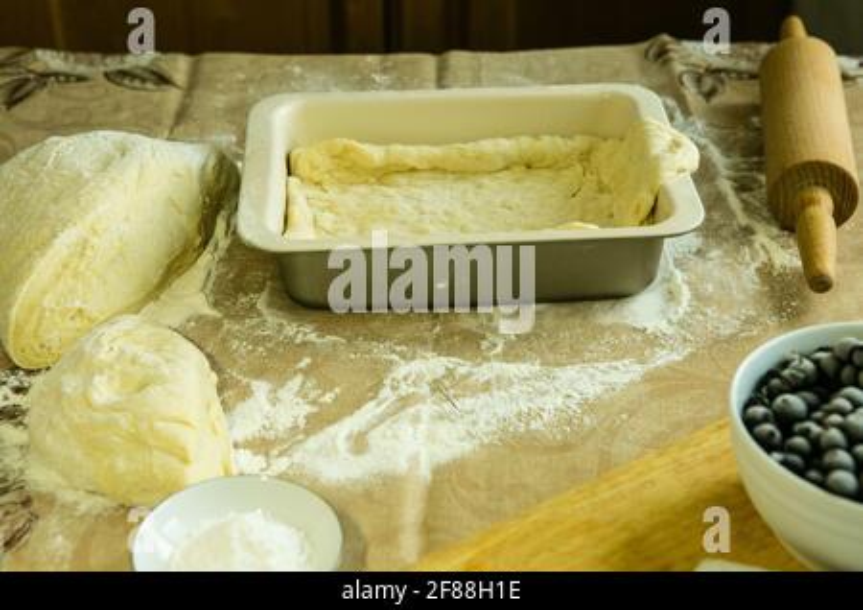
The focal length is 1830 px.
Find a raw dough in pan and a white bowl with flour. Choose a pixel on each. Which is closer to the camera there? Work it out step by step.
Raw dough in pan: pixel (484, 183), depth ≈ 120.7 cm
White bowl with flour: pixel (240, 530), depth ≈ 91.6 cm
Compare the depths: 91.6 < 120.7
Closer: white bowl with flour
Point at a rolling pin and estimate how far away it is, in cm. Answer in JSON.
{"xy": [808, 148], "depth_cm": 116.3}
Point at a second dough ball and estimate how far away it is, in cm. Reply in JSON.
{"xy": [131, 415], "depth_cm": 96.1}
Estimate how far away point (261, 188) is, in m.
1.12
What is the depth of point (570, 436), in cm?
100.4
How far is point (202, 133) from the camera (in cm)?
130.8
